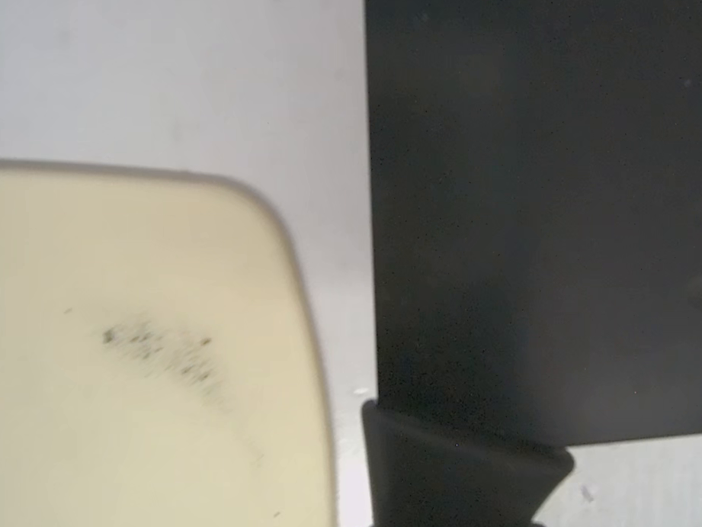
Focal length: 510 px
more distant: the point at <9, 367> or the knife located at <573, 91>: The point at <9, 367>.
more distant: the point at <440, 466> or the point at <248, 412>: The point at <248, 412>.
viewer distance to the point at <157, 91>: 15.5 cm.
3D distance between the point at <9, 367> and the knife located at <573, 91>: 17.8 cm.
the point at <102, 31> z-depth: 15.3 cm.
real distance the point at <102, 31> to the point at <349, 193>: 8.5 cm.
the point at <240, 81> camera distance: 15.2 cm.
